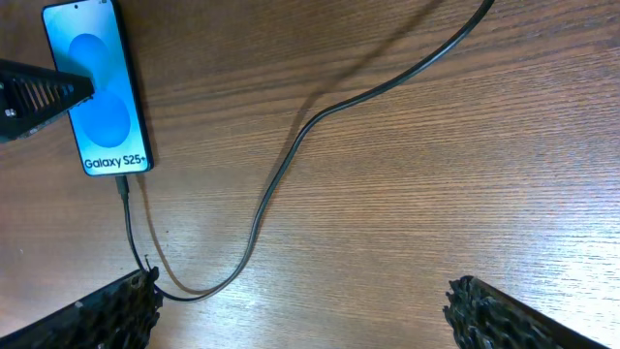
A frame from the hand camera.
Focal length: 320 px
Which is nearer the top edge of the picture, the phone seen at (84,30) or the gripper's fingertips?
The phone seen at (84,30) is nearer the top of the picture than the gripper's fingertips.
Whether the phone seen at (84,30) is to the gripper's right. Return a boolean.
false
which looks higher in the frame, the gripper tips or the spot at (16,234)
The spot at (16,234) is higher in the frame.
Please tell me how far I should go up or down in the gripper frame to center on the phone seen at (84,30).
Go 2.8 inches up.
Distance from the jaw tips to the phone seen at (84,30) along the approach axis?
9.4 inches in the pointing direction.
